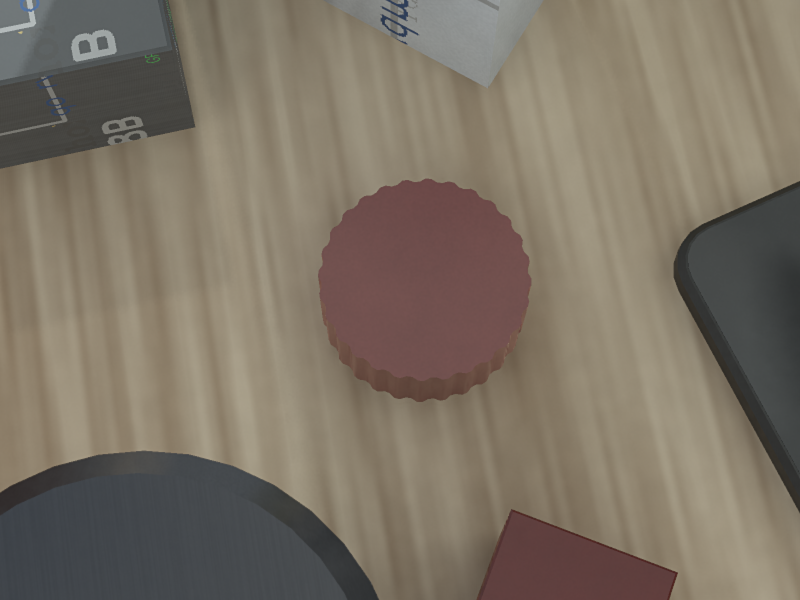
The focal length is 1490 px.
Operator: For this image, determine the depth of the cap at pixel 424,289.
Options: 501mm | 312mm
Robot: 312mm
Operator: Distance of pixel 231,40 from camera < 200mm?
Options: No | Yes
Robot: No
Operator: Estimate the camera's range to pixel 722,573.
Options: 312mm | 148mm | 452mm | 215mm
Robot: 312mm
Operator: What's the camera depth reading for pixel 380,51?
Options: 348mm | 518mm
Robot: 348mm
Operator: Using depth, how far is pixel 781,407 from the cap at pixel 424,289?
Options: 79mm | 127mm | 49mm | 31mm
Robot: 79mm
Operator: Tell me the distance from the viewpoint to pixel 781,407.
Options: 618mm | 314mm | 441mm | 867mm
Robot: 314mm
